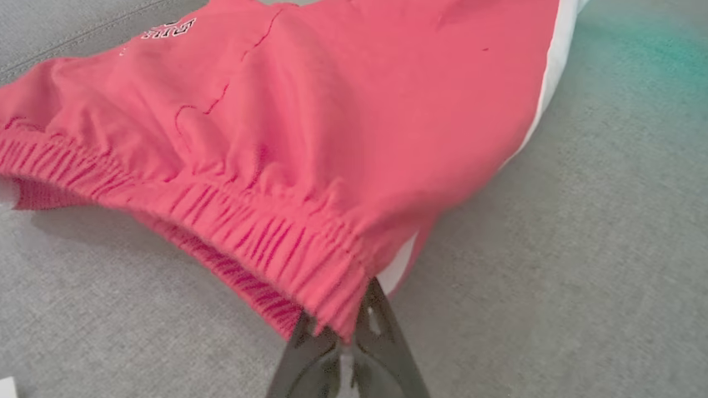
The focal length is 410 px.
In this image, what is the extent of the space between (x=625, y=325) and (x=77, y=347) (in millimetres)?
198

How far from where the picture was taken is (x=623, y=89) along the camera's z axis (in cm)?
24.1

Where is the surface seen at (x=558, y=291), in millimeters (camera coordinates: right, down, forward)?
(78, 35, 153)

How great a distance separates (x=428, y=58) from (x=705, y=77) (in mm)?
186

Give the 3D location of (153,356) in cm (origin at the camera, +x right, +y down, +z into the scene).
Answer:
(-6.9, 5.4, 13.2)

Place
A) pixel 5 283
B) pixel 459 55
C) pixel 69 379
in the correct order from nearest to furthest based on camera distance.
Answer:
pixel 69 379, pixel 5 283, pixel 459 55

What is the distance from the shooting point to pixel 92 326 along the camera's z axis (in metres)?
0.140

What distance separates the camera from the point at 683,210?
7.19 inches

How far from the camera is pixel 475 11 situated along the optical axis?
238 mm

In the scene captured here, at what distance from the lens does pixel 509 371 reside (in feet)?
0.434

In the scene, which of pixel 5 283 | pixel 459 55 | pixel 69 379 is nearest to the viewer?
pixel 69 379

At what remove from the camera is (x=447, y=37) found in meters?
0.223

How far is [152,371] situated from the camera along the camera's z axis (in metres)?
0.129

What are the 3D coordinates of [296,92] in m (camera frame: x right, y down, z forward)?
(-0.022, -0.041, 0.164)

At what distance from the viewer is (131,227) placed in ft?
0.558

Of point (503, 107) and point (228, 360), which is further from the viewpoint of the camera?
point (503, 107)

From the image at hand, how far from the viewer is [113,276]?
0.154 m

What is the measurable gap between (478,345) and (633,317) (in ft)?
0.204

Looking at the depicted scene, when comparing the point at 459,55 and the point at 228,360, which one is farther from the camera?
the point at 459,55

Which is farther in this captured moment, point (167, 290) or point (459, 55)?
point (459, 55)

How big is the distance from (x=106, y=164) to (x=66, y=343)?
0.065 meters

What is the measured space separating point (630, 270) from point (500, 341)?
66 mm

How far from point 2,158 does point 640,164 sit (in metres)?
0.273
